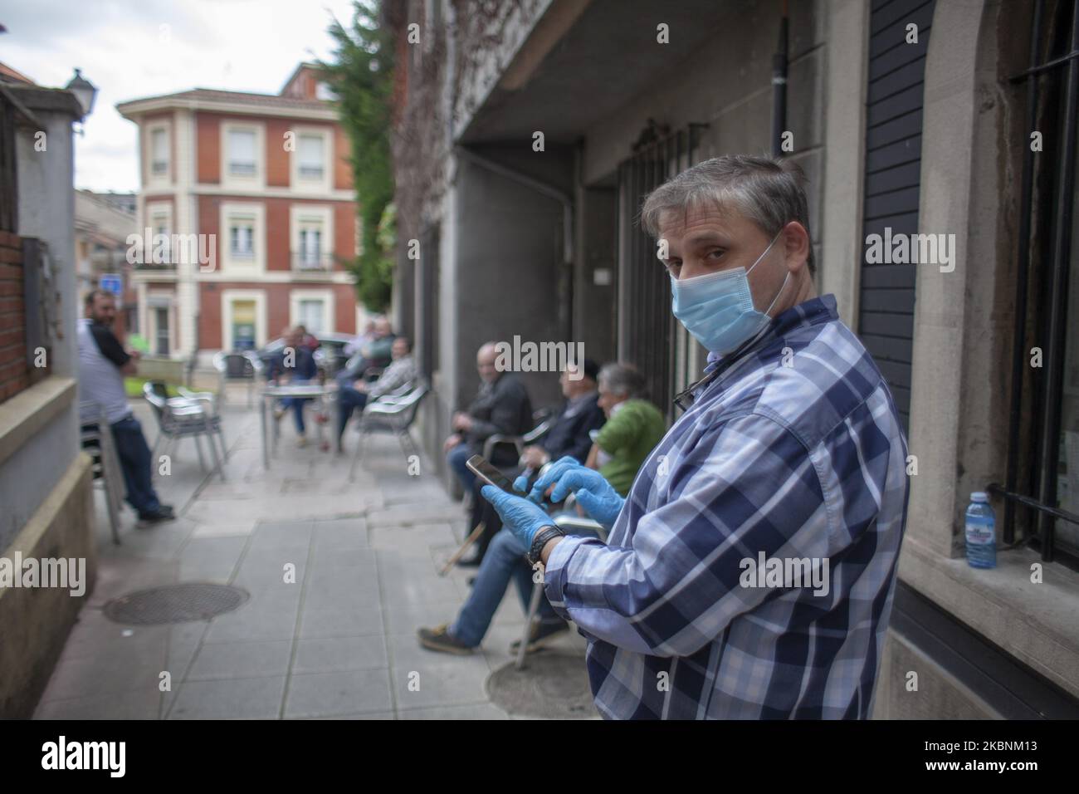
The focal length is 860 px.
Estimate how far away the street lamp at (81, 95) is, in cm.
689.1
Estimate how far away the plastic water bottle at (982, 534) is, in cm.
253.3
